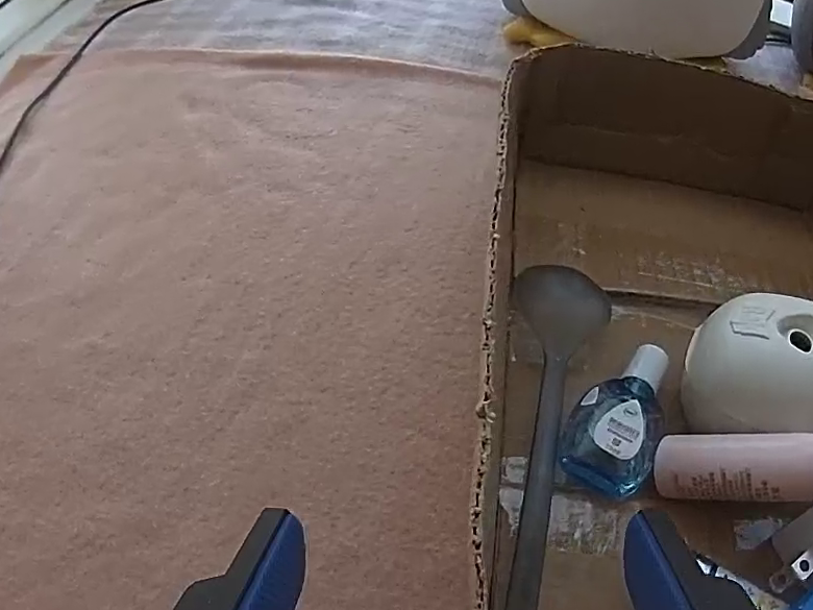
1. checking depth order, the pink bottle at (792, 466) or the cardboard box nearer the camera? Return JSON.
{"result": "pink bottle"}
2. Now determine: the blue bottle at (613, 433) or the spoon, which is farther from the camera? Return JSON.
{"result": "spoon"}
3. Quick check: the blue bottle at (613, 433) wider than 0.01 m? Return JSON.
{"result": true}
